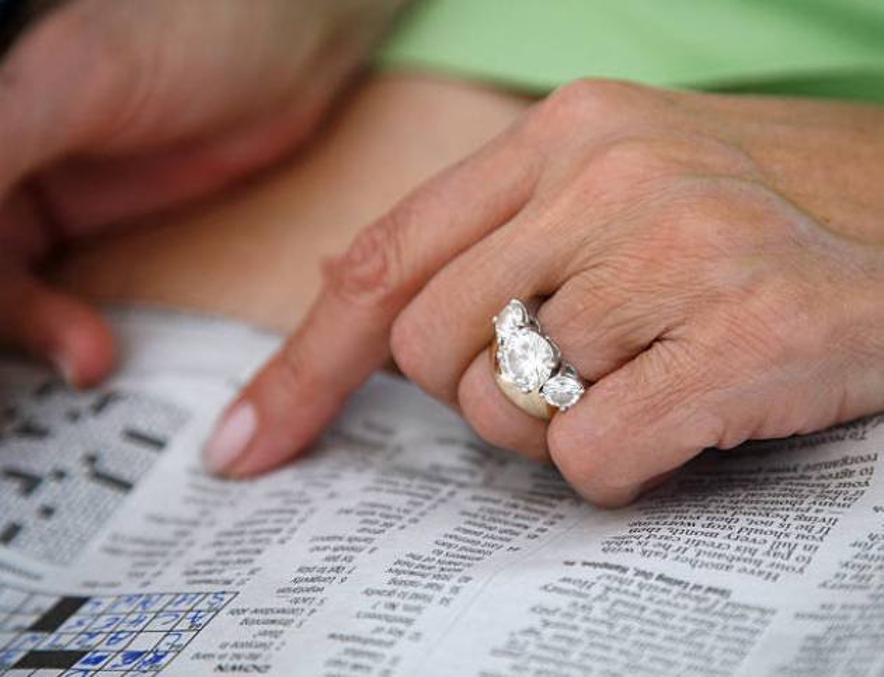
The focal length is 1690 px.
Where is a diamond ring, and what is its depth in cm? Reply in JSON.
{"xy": [532, 364], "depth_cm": 29.1}
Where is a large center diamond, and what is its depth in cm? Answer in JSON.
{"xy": [526, 358], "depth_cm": 29.1}
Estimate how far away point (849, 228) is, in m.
0.297
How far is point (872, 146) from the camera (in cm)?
31.2
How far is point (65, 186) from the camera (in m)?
0.415
